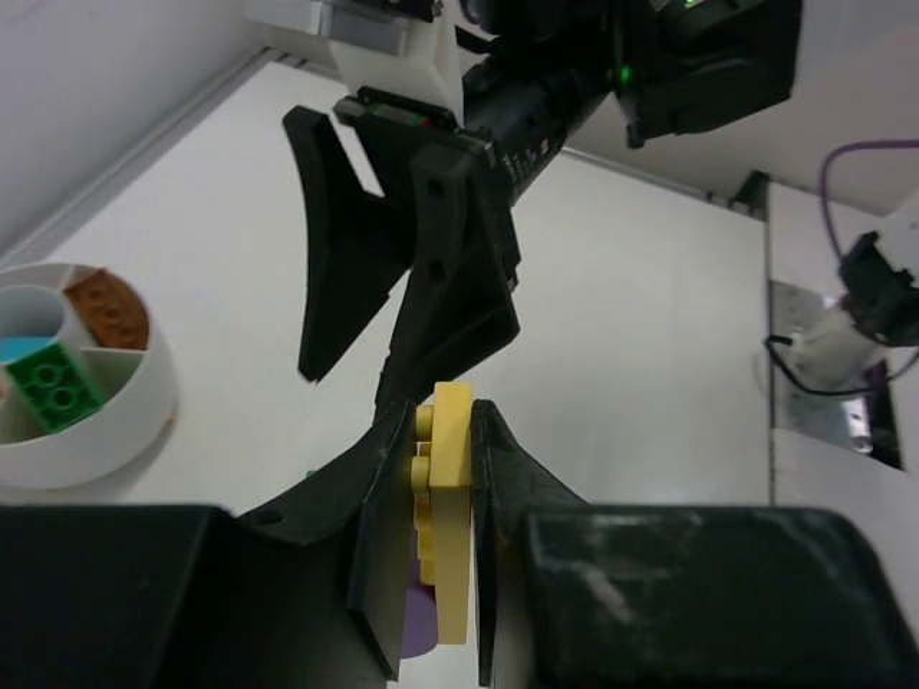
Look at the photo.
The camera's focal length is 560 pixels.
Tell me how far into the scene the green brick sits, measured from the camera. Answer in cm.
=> 34.0 cm
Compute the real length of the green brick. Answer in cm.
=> 4.7 cm
